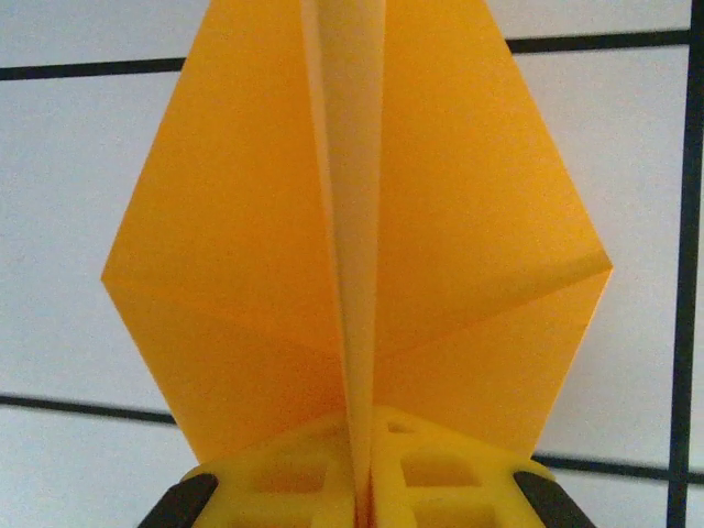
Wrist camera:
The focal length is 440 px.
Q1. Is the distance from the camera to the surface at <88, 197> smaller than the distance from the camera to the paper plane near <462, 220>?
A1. no

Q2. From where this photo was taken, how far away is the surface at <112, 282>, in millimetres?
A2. 88 millimetres.

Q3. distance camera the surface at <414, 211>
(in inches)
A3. Looks like 3.5 inches.

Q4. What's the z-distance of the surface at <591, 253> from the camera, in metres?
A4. 0.092 metres, roughly.

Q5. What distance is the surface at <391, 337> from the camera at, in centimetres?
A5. That's 8.7 centimetres.

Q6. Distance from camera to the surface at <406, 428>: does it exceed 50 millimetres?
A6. yes

